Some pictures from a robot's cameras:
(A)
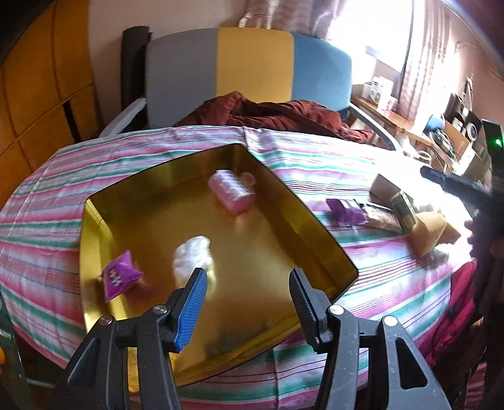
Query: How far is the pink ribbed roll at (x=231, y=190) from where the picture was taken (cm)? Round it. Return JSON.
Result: {"estimate_cm": 26}
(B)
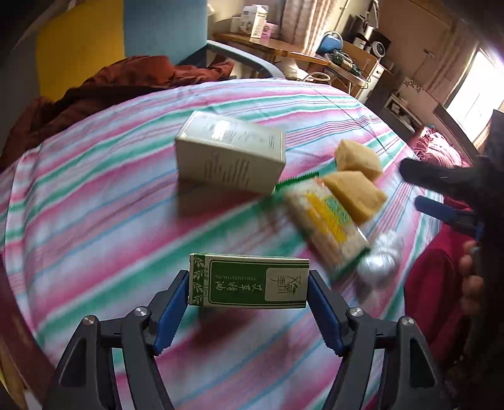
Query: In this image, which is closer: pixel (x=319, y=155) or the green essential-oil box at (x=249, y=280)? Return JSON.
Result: {"estimate": "green essential-oil box at (x=249, y=280)"}
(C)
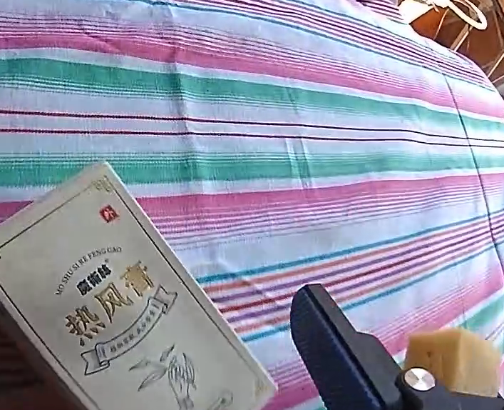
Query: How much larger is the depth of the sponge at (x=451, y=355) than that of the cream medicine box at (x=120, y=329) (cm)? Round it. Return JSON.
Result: {"estimate_cm": 7}
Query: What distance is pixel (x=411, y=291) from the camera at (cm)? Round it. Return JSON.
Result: {"estimate_cm": 28}
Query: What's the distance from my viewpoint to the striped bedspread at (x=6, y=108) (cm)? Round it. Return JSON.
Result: {"estimate_cm": 15}
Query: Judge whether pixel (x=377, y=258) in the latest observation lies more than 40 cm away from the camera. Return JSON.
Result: {"estimate": false}
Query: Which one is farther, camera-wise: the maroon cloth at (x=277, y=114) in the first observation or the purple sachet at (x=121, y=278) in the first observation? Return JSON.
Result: {"estimate": "maroon cloth"}
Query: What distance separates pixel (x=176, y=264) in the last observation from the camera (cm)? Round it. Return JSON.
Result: {"estimate_cm": 13}
